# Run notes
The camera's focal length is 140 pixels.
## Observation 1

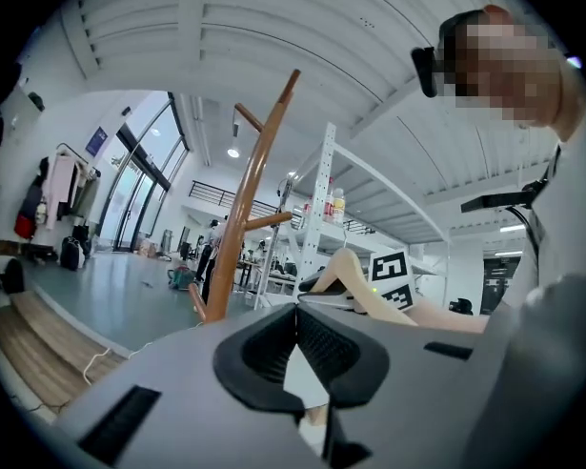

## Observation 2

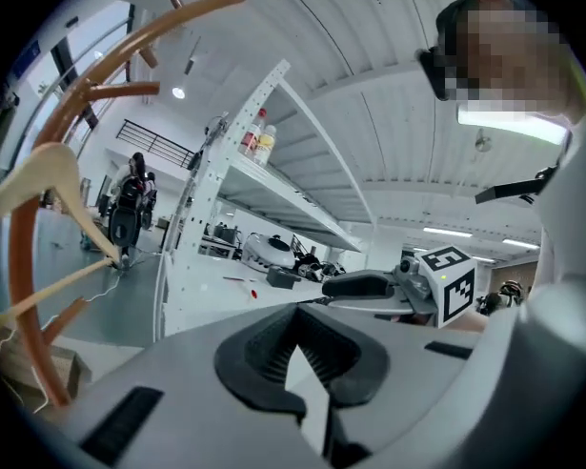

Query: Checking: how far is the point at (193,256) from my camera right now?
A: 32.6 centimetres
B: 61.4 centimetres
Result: A
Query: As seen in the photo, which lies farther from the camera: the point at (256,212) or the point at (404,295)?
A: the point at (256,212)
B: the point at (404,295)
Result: A
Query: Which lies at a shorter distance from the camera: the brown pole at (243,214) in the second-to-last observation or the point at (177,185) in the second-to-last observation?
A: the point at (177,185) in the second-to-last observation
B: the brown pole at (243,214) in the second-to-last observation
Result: B
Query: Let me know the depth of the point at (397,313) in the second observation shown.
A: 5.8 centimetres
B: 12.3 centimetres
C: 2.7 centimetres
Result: B
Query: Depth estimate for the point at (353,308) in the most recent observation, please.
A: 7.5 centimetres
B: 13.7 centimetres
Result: B
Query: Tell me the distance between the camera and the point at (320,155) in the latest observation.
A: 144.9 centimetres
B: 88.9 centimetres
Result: B
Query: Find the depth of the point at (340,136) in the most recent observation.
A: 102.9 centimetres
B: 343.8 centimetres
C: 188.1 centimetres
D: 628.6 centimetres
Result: C
